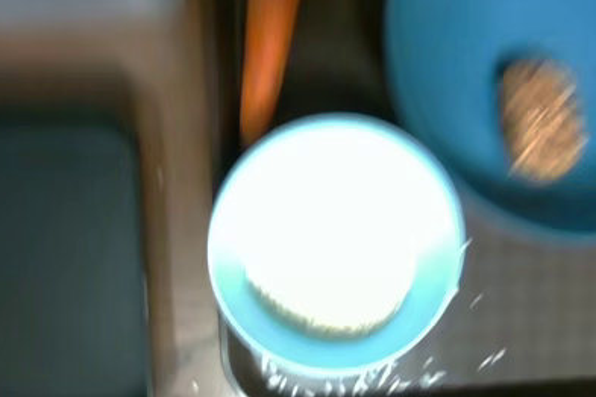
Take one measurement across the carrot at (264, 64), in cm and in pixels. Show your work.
Real size ≈ 1.9 cm
Edges: (245, 61), (284, 67)
Size in the image = √((284 − 245)² + (67 − 61)²) = 39 px
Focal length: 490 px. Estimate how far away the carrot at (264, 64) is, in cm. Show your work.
Distance = focal length × real size / size in the image = 490 × 1.9 / 39 = 23.9 cm
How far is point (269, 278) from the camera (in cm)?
26.7
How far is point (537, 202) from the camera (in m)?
0.266
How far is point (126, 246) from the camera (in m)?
0.263
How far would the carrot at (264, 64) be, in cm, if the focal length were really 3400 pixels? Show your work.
Distance = focal length × real size / size in the image = 3400 × 1.9 / 39 = 165.6 cm
